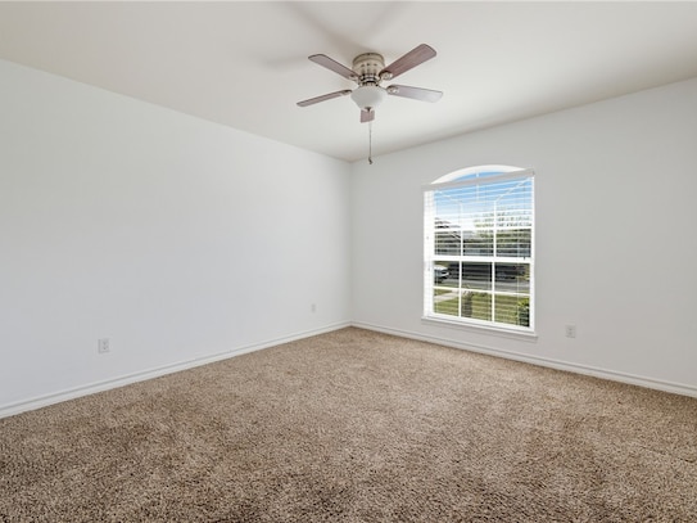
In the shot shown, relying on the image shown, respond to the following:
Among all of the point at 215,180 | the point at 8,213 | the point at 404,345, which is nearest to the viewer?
the point at 8,213

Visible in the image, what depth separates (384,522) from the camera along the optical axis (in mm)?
1519

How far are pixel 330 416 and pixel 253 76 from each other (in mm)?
2585

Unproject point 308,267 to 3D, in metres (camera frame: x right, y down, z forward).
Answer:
(-0.54, 0.09, 4.68)

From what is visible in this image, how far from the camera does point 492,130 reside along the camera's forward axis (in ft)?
12.6

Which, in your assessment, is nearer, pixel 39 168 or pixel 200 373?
pixel 39 168

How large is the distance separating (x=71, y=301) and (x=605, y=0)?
4.04 meters

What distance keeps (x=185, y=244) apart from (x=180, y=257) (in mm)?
136

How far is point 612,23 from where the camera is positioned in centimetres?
210

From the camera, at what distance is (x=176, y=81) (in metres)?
2.71

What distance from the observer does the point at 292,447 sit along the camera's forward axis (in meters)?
2.08

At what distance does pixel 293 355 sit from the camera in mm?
3837

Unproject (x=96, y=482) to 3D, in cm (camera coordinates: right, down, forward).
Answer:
(-129, 113, 174)

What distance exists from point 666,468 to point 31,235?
4.28 meters

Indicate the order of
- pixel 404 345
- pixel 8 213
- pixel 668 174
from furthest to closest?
pixel 404 345, pixel 668 174, pixel 8 213

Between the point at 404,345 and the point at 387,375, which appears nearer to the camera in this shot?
the point at 387,375

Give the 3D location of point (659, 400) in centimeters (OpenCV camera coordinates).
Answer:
(239, 107, 275)

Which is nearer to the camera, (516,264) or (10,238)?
(10,238)

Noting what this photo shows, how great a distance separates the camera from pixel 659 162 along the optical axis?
2.92 meters

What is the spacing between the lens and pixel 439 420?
2427 mm

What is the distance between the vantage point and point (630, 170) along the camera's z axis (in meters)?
3.04

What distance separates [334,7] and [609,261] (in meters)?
3.04

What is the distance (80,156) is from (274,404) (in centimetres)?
248
